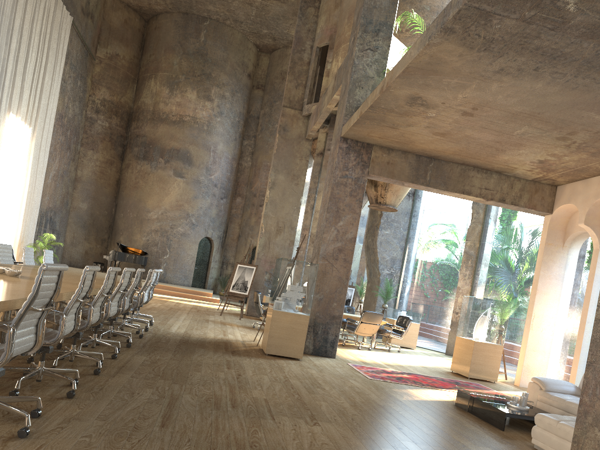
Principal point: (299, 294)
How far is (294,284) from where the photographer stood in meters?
55.0

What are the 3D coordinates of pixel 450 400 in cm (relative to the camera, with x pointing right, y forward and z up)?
(200, 687, -141)

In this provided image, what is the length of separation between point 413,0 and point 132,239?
14479 mm

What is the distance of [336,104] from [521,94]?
7036mm

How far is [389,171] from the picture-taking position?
9161mm

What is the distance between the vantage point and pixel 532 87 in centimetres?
589

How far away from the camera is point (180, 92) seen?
2146 cm

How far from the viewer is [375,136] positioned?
8623 mm

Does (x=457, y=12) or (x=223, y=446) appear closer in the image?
(x=223, y=446)

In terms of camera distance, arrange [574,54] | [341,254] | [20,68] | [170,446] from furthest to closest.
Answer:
[20,68] → [341,254] → [574,54] → [170,446]

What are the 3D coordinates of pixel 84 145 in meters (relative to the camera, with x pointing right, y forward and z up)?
(-8.89, 21.19, 6.13)

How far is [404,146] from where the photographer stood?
8919 millimetres

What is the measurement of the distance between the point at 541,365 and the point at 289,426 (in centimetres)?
736

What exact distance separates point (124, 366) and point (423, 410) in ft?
11.0

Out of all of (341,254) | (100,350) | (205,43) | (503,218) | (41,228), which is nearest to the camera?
(100,350)

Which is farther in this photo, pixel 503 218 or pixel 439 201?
pixel 503 218

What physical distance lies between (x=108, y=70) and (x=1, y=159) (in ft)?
31.4

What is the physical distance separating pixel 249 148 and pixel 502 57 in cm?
1960

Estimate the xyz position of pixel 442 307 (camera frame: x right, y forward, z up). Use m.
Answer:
(9.03, 32.57, -0.84)

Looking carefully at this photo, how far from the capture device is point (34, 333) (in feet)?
10.8

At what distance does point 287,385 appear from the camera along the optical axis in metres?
5.91

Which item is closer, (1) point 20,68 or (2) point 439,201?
(1) point 20,68

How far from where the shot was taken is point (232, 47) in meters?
22.1
